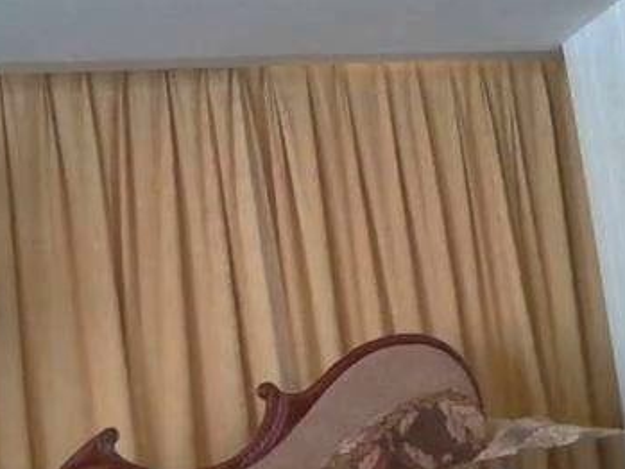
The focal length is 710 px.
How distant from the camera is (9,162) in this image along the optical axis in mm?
2846

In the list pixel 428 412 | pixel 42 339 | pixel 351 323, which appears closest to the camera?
pixel 428 412

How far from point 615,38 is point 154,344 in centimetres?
219.3

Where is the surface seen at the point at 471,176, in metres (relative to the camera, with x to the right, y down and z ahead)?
(0.754, -0.267, 3.428)

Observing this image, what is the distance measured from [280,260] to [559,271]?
1.385 metres

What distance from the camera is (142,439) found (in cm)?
276.6

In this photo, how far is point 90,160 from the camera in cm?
292.3

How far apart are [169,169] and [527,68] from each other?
6.067 feet

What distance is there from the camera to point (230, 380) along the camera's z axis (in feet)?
9.457

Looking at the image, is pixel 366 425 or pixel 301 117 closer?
pixel 366 425

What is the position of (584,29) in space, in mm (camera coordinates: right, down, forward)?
(1124, -838, 3060)

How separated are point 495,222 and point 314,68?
3.625 feet

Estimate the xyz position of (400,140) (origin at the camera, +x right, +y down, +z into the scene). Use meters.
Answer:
(0.405, -0.426, 3.364)

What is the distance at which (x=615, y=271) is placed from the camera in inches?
114.66

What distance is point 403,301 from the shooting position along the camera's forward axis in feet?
10.516

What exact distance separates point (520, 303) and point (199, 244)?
1.506 metres

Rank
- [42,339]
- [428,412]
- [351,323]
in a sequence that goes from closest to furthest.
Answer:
1. [428,412]
2. [42,339]
3. [351,323]

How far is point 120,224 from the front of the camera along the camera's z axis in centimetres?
291.9

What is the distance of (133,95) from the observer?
304.2 cm

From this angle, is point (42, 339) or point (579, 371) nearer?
point (42, 339)

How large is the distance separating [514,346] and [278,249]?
120.0cm

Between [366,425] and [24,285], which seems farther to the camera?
[24,285]

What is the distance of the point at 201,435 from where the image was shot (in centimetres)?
284.2
